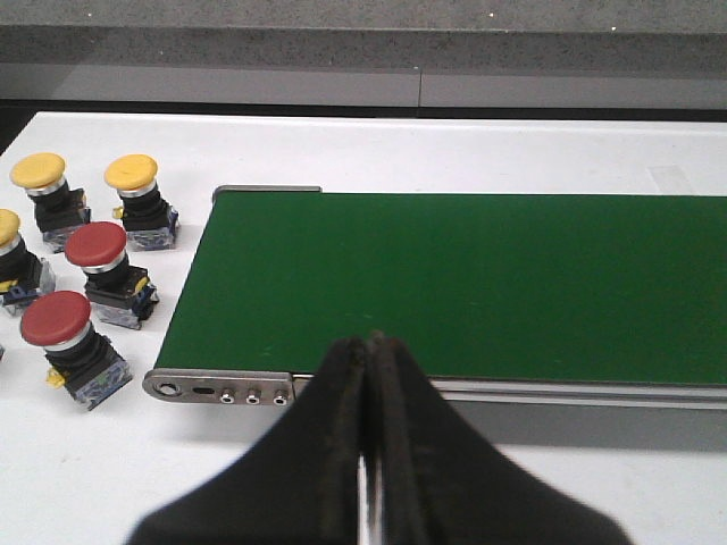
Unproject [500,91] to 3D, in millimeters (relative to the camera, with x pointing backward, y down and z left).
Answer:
(-565, -158, -137)

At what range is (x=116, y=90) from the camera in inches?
23.30

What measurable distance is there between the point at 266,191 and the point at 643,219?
10.22 inches

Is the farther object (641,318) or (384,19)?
(384,19)

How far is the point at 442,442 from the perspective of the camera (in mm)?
75

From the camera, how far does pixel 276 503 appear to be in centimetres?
6.2

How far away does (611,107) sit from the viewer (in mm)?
574

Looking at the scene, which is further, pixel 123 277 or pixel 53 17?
pixel 53 17

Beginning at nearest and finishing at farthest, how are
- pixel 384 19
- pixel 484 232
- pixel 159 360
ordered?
pixel 159 360, pixel 484 232, pixel 384 19

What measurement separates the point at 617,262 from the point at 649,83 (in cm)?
28.7

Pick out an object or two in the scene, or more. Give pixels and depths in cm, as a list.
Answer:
- belt (477, 284): 34.0 cm

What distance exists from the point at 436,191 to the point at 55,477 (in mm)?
356

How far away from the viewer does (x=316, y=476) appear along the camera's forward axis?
0.067 meters

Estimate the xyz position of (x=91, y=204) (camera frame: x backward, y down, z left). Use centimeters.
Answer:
(-50.0, -3.8, 24.4)

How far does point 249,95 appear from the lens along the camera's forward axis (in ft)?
1.922

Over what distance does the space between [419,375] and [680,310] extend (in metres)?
0.286

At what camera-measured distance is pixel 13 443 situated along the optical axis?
0.346 metres

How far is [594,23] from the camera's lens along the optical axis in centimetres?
52.0
